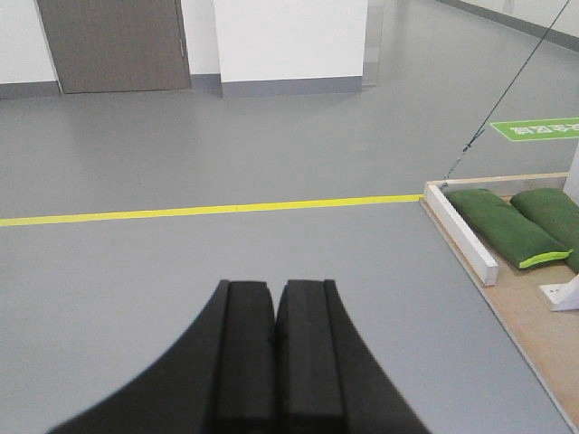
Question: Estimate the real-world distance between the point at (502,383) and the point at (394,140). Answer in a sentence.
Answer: From the point at (502,383) to the point at (394,140) it is 1.48 meters.

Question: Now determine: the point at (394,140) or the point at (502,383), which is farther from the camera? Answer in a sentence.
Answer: As for the point at (394,140) and the point at (502,383), the farther away is the point at (394,140).

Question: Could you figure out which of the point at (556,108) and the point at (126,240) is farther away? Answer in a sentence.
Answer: For the point at (556,108) versus the point at (126,240), the deeper object is the point at (556,108).

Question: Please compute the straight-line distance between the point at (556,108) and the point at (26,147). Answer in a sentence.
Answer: The actual distance between the point at (556,108) and the point at (26,147) is close to 3.05 meters.

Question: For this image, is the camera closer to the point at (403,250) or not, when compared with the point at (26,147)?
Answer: Yes

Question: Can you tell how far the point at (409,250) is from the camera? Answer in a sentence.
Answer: Along the camera's viewing axis, the point at (409,250) is 1.56 meters out.

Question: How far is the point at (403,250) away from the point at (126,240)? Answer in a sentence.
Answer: The estimated distance from the point at (126,240) to the point at (403,250) is 1.01 meters.

